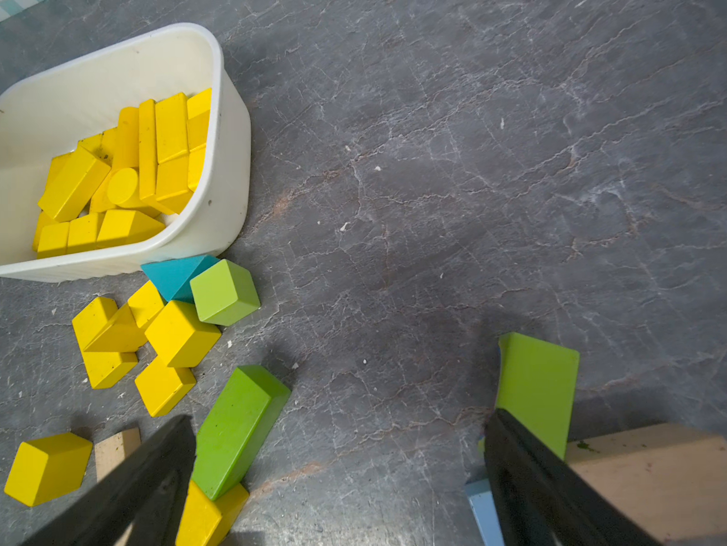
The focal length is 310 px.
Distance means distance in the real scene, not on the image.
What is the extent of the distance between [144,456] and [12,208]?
1.079 ft

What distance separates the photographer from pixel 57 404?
0.747 ft

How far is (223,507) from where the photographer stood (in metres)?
0.168

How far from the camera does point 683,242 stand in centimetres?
18.2

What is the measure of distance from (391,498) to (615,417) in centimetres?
12.1

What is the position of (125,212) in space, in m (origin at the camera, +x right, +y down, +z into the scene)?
(-0.184, -0.043, 0.217)

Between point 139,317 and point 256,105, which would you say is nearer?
point 139,317

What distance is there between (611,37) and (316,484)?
32.9 cm

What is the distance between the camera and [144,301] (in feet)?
0.672

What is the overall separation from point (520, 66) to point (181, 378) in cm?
31.1

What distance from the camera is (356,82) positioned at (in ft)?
0.808

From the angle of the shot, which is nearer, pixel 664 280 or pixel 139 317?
pixel 664 280

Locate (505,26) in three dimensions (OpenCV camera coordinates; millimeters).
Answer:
(104, -172, 234)

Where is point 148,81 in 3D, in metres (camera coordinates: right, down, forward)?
(-0.187, -0.155, 0.244)

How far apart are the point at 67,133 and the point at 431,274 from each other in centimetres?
36.0

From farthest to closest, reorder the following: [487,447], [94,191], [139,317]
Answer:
[94,191] > [139,317] > [487,447]

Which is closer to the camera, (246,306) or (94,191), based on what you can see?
(246,306)

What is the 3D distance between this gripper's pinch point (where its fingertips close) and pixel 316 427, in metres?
0.106

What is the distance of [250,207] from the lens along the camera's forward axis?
237 mm

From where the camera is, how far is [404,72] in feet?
0.789

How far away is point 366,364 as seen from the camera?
19.4 cm

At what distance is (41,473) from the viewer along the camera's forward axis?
0.605 feet

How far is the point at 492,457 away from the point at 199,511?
0.532 ft

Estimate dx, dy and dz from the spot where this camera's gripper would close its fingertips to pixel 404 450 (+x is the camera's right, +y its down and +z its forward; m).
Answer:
(0.031, 0.046, 0.084)

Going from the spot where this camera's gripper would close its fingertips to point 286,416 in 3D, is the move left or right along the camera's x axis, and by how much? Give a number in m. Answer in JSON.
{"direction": "left", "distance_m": 0.042}

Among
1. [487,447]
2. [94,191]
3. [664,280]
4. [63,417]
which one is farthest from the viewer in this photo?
[94,191]

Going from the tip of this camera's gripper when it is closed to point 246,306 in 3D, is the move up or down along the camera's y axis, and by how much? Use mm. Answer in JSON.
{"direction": "up", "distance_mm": 27}
